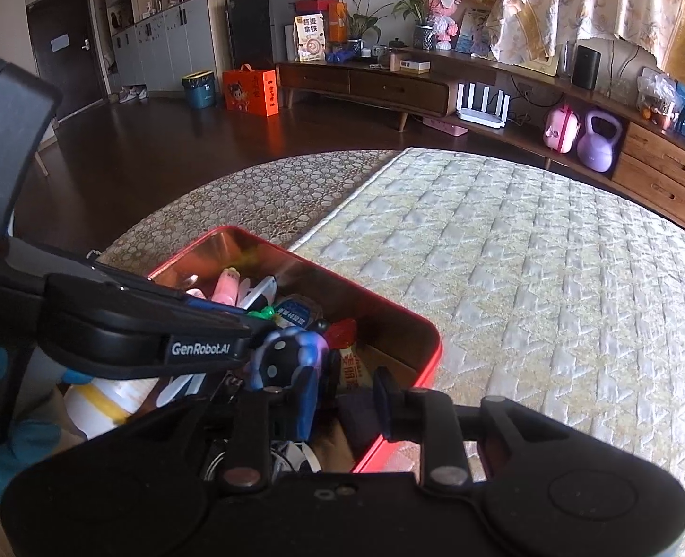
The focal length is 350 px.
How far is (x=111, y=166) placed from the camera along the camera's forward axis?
6.026 ft

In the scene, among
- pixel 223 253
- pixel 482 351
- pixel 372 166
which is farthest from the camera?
pixel 372 166

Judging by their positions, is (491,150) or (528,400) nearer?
(528,400)

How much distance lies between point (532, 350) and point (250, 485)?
24.0cm

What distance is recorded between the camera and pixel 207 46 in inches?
85.94

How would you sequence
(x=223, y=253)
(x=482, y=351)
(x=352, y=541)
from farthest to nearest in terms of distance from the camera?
(x=223, y=253), (x=482, y=351), (x=352, y=541)

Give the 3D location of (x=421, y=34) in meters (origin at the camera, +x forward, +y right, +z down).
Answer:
(1.428, 0.388, -1.226)

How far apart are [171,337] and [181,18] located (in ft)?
10.787

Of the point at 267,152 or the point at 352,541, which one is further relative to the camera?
the point at 267,152

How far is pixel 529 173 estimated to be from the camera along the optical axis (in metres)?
0.424

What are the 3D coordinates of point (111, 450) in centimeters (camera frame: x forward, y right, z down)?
(5.4, -4.7, 3.4)

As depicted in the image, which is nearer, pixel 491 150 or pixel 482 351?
pixel 482 351

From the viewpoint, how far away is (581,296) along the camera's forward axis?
0.881ft

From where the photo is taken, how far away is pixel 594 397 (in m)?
0.197

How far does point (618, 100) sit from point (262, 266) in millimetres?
1824

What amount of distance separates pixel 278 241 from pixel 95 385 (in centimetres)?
22.0

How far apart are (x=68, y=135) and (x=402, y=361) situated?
430.1 centimetres

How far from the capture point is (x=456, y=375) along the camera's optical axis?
223 millimetres

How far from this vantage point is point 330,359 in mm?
186

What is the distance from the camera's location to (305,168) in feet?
1.483

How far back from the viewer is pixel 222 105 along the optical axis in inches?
92.77

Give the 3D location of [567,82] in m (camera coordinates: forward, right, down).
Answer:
(1.213, 1.049, -0.937)

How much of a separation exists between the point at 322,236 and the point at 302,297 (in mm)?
105
